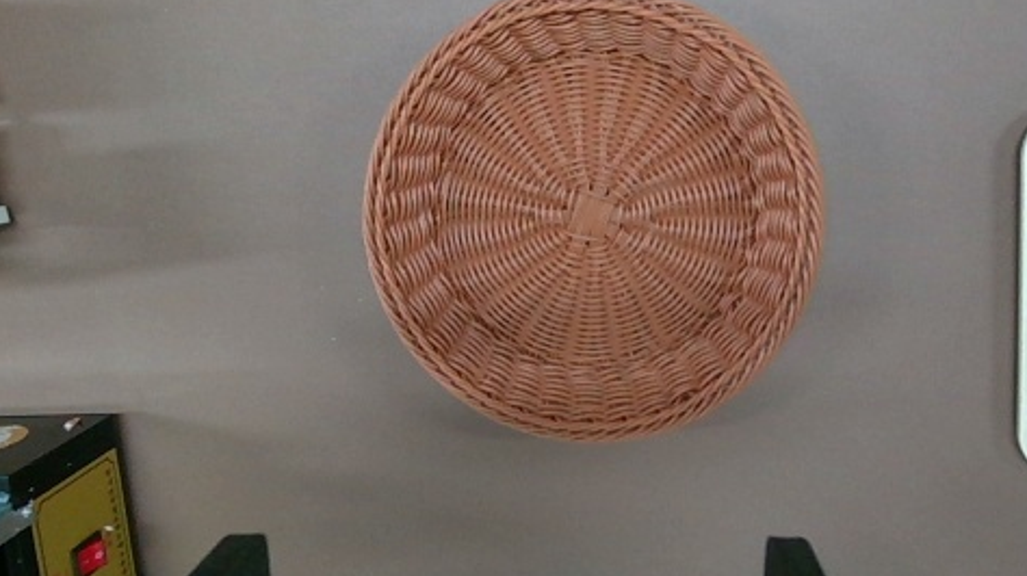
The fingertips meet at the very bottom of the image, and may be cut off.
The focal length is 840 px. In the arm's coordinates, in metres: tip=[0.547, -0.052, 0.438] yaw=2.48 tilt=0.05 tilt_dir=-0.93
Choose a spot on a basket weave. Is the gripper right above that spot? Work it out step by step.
Basket weave: pixel (592, 193)
Going straight down, the gripper lands at: (592, 261)
Error right in the picture ≈ 0.000 m
Error up in the picture ≈ 0.047 m
Picture right, in the arm's axes = (cos(yaw), sin(yaw)) = (cos(2.48), sin(2.48)) = (-0.789, 0.614)
Picture up, in the arm's axes = (-sin(yaw), cos(yaw)) = (-0.614, -0.789)
Move = error right * picture right + error up * picture up = 0.000 * (-0.789, 0.614) + 0.047 * (-0.614, -0.789) = (-0.029, -0.037) m
Goal = tip + move = (0.547, -0.052) + (-0.029, -0.037) = (0.518, -0.089) m
Distance to move = sqrt((-0.029)^2 + (-0.037)^2) = 0.047 m
Lined up (within 0.02 m)? 0.047 >= 0.02, so no
